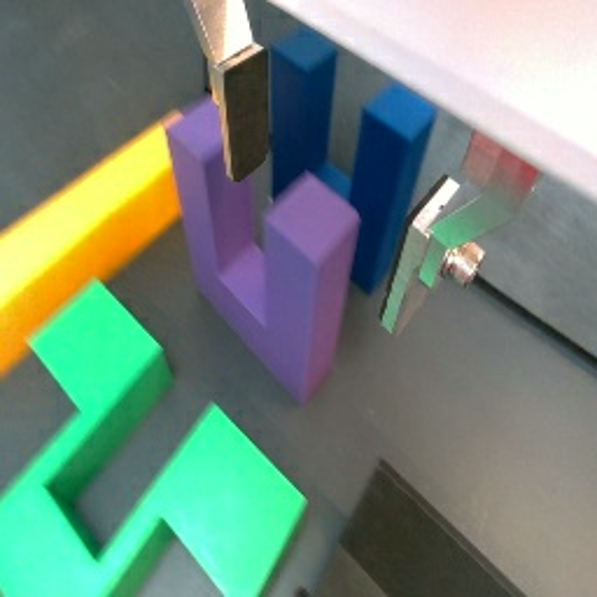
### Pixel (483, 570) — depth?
approx. 6.1 in

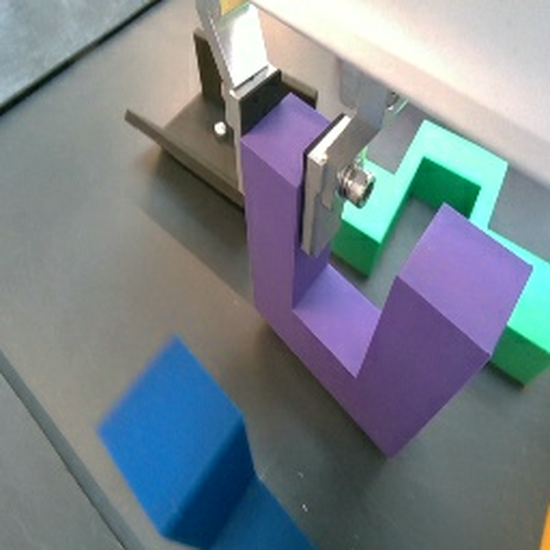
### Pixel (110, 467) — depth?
approx. 7.2 in

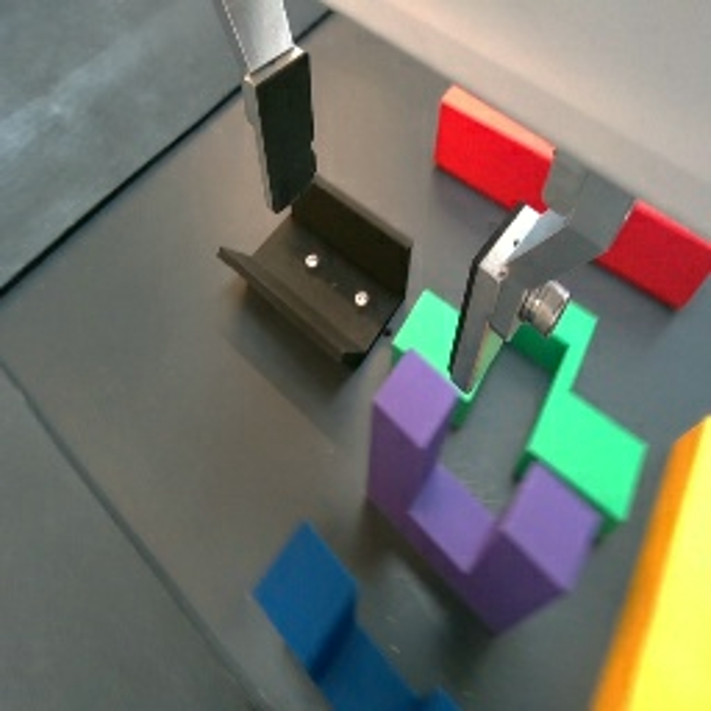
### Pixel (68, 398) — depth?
approx. 12.5 in

